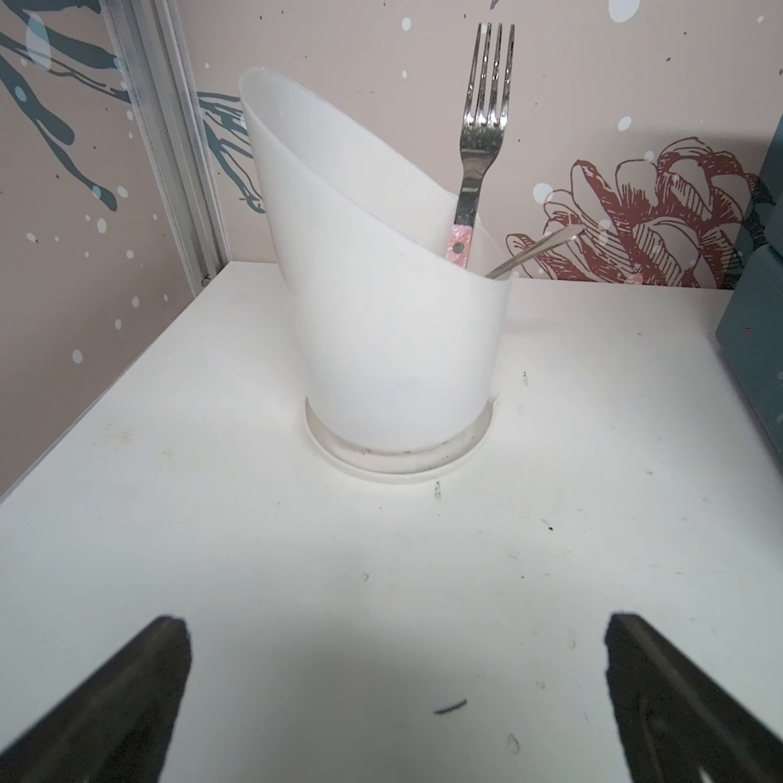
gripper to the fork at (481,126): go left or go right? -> Should be right.
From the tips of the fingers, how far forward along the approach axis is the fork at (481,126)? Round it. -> That'd be 20 cm.
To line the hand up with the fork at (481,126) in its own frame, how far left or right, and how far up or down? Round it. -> It's 4 cm right and 10 cm up.
